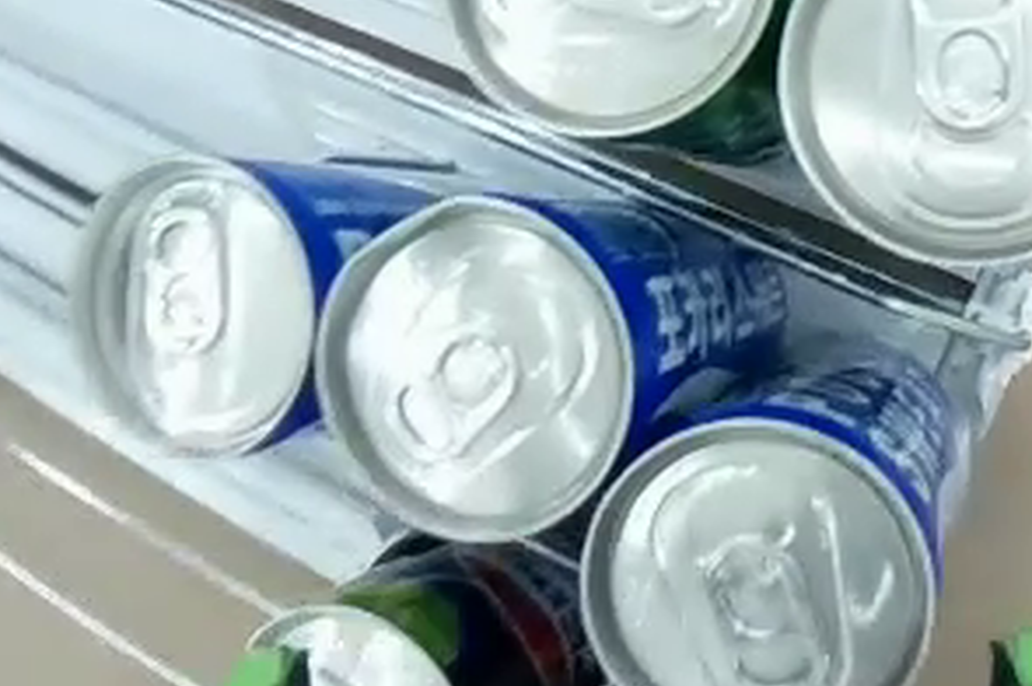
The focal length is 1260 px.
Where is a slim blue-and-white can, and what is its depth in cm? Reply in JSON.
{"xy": [211, 260], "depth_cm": 20.1}
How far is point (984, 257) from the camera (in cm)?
16.6
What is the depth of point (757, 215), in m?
0.310
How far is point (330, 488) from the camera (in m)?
0.345
